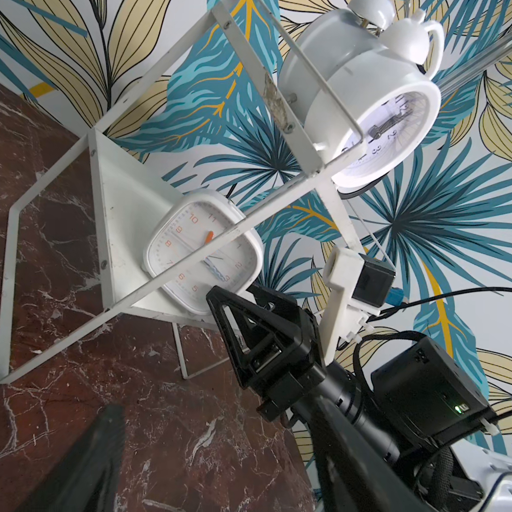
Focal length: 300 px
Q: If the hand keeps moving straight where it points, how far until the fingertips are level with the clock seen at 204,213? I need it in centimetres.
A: 17 cm more.
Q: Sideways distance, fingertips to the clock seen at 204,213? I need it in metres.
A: Around 0.01 m to the left.
